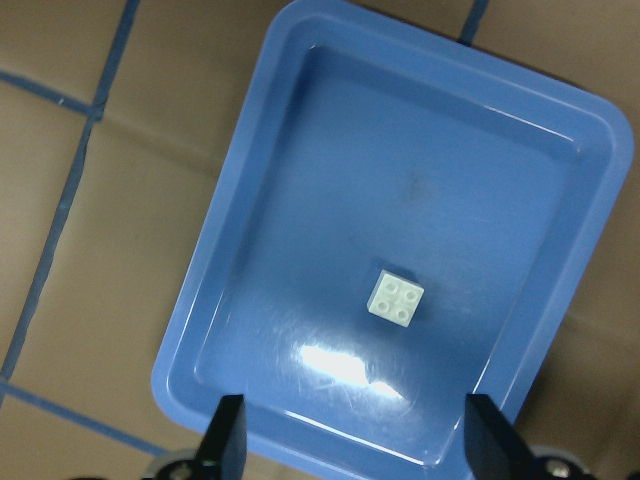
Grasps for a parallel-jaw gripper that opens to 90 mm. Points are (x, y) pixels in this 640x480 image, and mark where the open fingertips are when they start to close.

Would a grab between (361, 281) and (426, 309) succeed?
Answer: Yes

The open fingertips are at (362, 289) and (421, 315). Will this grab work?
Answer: Yes

